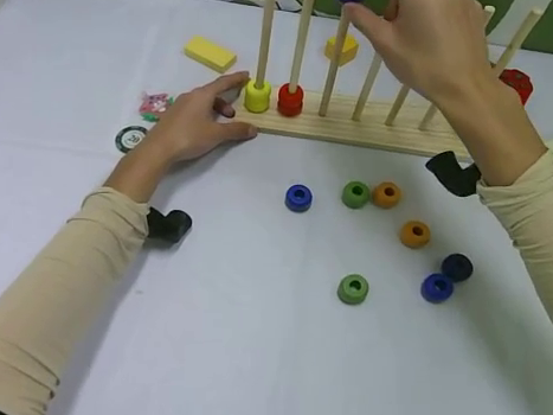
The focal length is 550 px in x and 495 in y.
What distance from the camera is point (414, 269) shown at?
566 millimetres

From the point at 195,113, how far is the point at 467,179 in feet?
0.886

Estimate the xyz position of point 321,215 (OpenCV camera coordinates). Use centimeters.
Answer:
(4.8, 0.8, 58.0)

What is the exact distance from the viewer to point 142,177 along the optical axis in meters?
0.493

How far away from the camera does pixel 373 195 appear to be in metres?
0.583

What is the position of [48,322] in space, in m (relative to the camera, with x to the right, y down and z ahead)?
(-0.163, 0.090, 0.411)

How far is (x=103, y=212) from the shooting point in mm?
453

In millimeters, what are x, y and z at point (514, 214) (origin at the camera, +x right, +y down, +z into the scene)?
(165, 4, 388)

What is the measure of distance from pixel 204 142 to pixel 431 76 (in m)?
0.254

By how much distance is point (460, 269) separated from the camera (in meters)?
0.546

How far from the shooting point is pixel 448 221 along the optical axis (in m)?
0.592

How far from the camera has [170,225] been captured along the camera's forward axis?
530 millimetres

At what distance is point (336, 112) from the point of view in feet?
2.038

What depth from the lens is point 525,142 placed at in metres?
0.376
